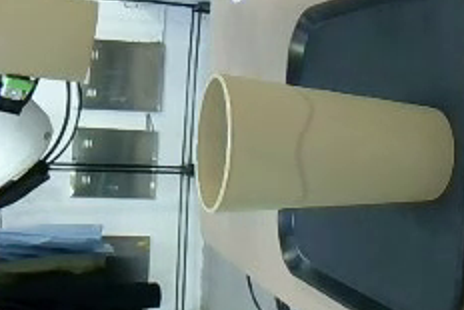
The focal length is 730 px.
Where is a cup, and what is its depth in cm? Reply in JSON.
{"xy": [279, 145], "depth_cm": 42.1}
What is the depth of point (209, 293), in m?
4.256
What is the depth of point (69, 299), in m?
3.949
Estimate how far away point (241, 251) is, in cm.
92.3
